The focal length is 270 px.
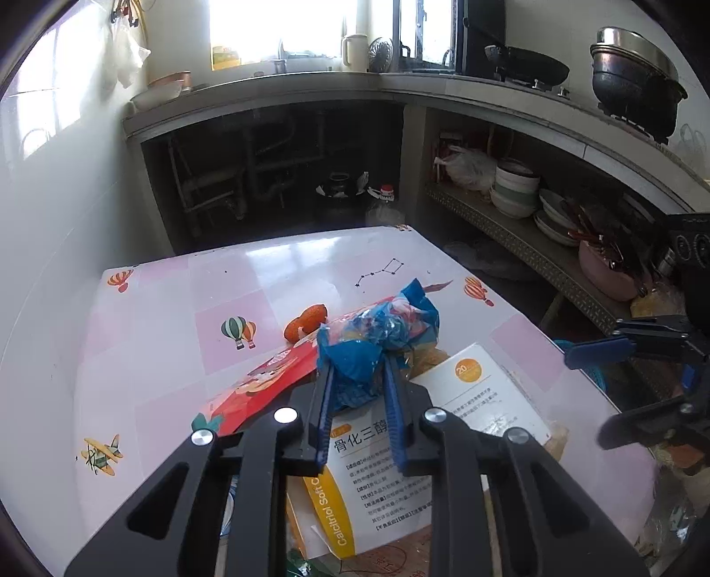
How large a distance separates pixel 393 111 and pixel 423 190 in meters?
0.429

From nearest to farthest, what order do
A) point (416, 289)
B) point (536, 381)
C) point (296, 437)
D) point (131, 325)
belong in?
1. point (296, 437)
2. point (416, 289)
3. point (536, 381)
4. point (131, 325)

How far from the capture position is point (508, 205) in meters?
0.701

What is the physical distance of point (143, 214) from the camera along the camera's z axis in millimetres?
692

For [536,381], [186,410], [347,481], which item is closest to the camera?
[347,481]

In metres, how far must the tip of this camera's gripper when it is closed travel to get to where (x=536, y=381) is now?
0.216

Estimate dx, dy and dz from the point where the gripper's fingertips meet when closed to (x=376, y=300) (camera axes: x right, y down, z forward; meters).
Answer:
(0.024, -0.032, 0.182)

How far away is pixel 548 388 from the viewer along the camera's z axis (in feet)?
0.719

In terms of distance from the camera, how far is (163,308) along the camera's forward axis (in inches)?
11.55

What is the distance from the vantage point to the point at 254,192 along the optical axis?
116.5 centimetres

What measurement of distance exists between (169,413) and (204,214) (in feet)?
4.198

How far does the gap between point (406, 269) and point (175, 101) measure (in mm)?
846

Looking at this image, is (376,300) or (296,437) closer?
(296,437)

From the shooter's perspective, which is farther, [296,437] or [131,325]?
[131,325]

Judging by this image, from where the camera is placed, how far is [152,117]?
520mm

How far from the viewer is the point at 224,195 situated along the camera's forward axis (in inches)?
45.94

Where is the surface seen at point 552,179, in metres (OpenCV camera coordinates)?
(0.790, -0.478, 0.810)

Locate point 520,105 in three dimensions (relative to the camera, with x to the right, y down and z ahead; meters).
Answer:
(0.358, -0.418, 0.401)

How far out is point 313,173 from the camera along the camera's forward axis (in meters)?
1.192

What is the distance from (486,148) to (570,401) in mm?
1021

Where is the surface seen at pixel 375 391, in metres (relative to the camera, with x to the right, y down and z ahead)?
(0.009, 0.041, 0.115)

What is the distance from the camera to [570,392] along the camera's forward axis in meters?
0.211

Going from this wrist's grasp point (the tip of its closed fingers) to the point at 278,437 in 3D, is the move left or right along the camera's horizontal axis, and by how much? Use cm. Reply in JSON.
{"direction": "left", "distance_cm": 2.1}

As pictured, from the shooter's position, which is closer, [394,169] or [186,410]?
[186,410]

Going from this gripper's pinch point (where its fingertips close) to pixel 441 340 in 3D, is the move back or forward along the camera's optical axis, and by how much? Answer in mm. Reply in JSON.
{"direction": "forward", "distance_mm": 140}

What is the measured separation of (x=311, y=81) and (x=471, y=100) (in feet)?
1.710
